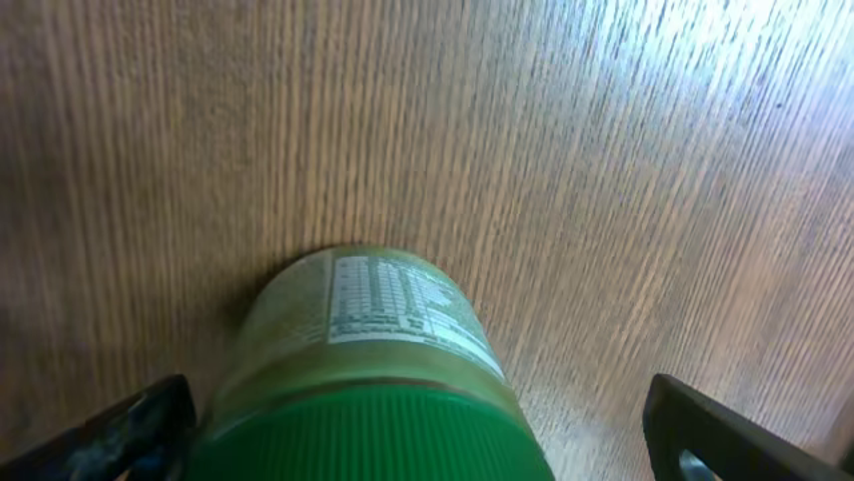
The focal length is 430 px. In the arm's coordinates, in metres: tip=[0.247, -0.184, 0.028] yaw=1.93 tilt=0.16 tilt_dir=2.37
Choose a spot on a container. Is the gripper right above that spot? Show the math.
Container: at (366, 393)
Spot straight below the gripper: (404, 309)
Error right in the image ≈ -0.012 m
Error up in the image ≈ 0.023 m (measured in the arm's xy plane; from this camera angle, the point appears below the landing spot)
Image right, in the arm's axes = (cos(yaw), sin(yaw)) = (cos(1.93), sin(1.93)) = (-0.352, 0.936)
Image up, in the arm's axes = (-sin(yaw), cos(yaw)) = (-0.936, -0.352)
Move = error right · image right + error up · image up = -0.012 · (-0.352, 0.936) + 0.023 · (-0.936, -0.352) = (-0.017, -0.019) m
Target = tip + move = (0.247, -0.184) + (-0.017, -0.019) = (0.230, -0.203) m
Distance to move = √((-0.017)² + (-0.019)²) = 0.025 m
Lined up (within 0.02 m)? 0.025 ≥ 0.02, so no
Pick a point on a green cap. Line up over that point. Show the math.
Green cap: at (375, 432)
Spot straight below the gripper: (404, 309)
Error right in the image ≈ -0.010 m
Error up in the image ≈ 0.022 m (measured in the arm's xy plane; from this camera angle, the point appears below the landing spot)
Image right, in the arm's axes = (cos(yaw), sin(yaw)) = (cos(1.93), sin(1.93)) = (-0.352, 0.936)
Image up, in the arm's axes = (-sin(yaw), cos(yaw)) = (-0.936, -0.352)
Move = error right · image right + error up · image up = -0.010 · (-0.352, 0.936) + 0.022 · (-0.936, -0.352) = (-0.017, -0.017) m
Target = tip + move = (0.247, -0.184) + (-0.017, -0.017) = (0.230, -0.201) m
Distance to move = √((-0.017)² + (-0.017)²) = 0.024 m
Lined up before the move (within 0.02 m)? 0.024 ≥ 0.02, so no
